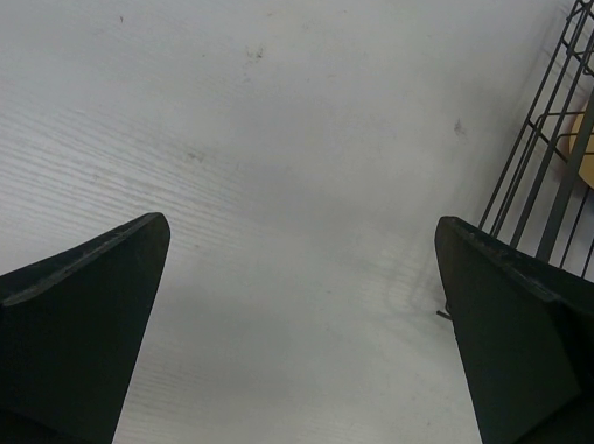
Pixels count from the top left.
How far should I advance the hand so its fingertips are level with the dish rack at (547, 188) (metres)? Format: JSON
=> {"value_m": 0.187}
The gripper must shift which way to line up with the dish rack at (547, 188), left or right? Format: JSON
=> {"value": "right"}
